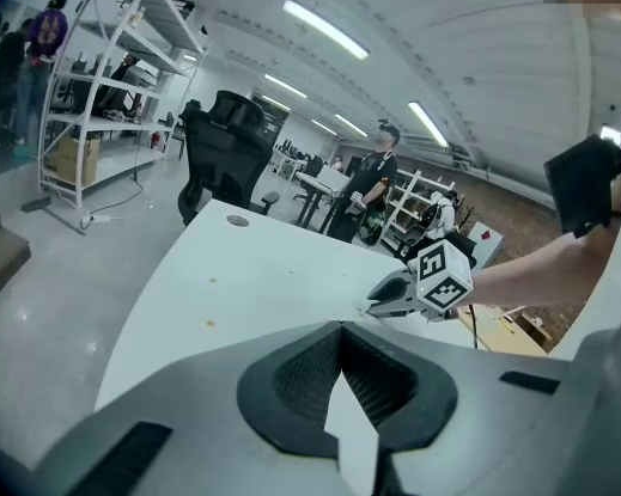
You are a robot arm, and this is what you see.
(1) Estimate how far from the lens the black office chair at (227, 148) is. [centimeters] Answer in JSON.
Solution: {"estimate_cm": 76.1}
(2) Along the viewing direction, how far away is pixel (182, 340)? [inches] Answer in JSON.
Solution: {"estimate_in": 6.6}
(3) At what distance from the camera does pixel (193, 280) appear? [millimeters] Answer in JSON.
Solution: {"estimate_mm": 242}
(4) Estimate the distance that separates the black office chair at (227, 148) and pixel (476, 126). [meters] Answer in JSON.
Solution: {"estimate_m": 3.622}
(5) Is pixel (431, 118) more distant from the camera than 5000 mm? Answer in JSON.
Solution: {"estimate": false}
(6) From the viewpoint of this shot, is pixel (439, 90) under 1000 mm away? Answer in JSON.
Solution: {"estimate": false}
